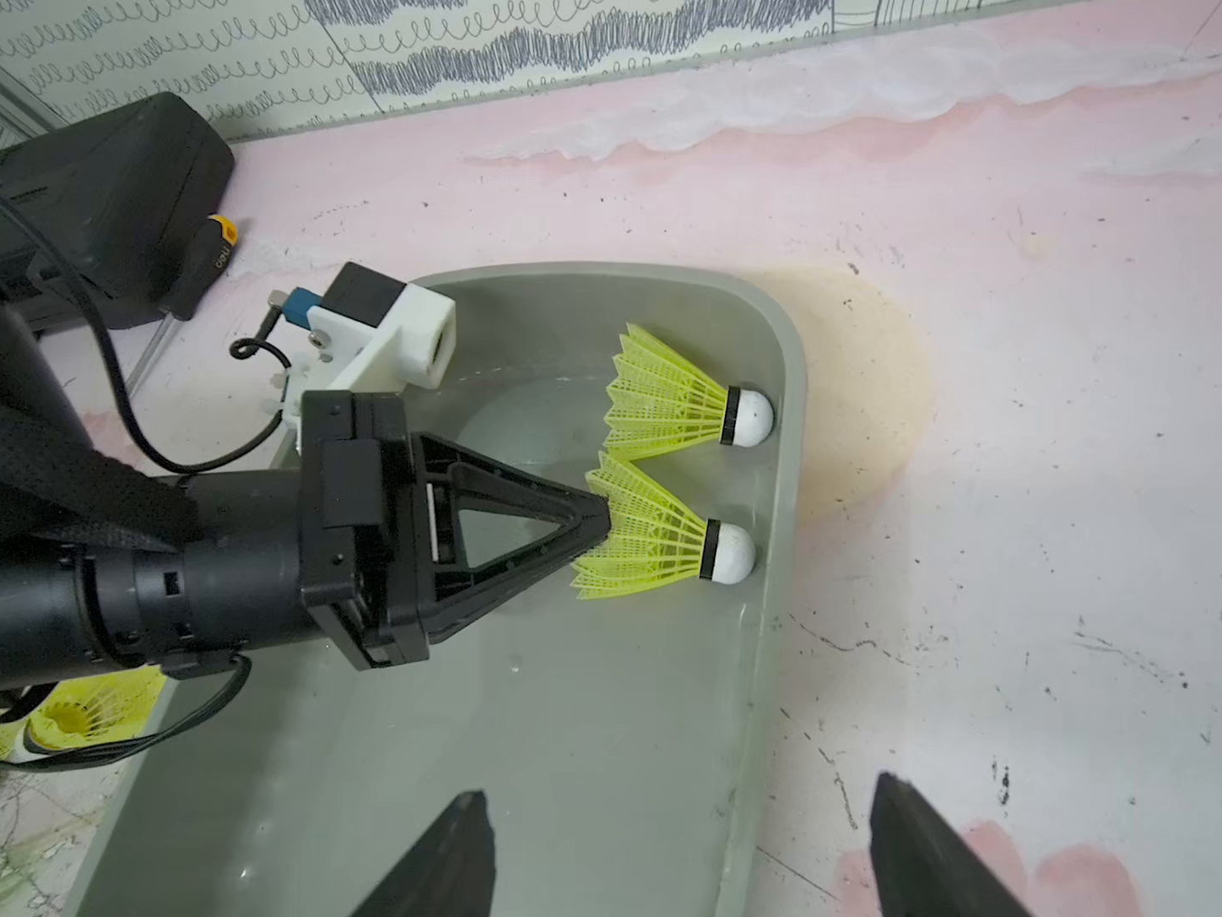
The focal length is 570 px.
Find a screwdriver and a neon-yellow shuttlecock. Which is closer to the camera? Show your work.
Screwdriver: at (208, 251), depth ≈ 45.3 cm
Neon-yellow shuttlecock: at (96, 708), depth ≈ 31.7 cm
Compare the depths: 31.7 < 45.3
Closer: neon-yellow shuttlecock
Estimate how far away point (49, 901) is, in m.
0.29
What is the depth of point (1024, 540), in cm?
24.4
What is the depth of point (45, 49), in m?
0.53
